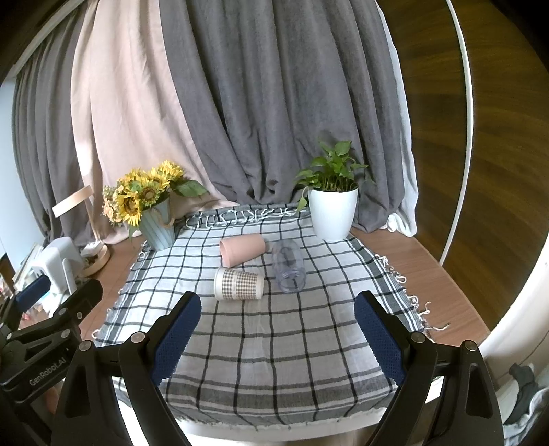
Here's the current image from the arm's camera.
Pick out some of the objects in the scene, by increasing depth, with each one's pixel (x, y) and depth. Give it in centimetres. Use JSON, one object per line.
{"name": "plaid tablecloth", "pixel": [284, 361], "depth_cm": 30.4}
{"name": "patterned paper cup", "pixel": [229, 283], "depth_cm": 40.3}
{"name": "clear plastic cup", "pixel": [290, 274], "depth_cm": 41.3}
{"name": "yellow flower bouquet", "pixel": [139, 190], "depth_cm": 47.5}
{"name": "pink cup", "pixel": [235, 250], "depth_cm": 50.6}
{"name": "green plant in white pot", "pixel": [331, 186], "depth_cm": 54.9}
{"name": "blue vase", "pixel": [154, 224], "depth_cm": 57.3}

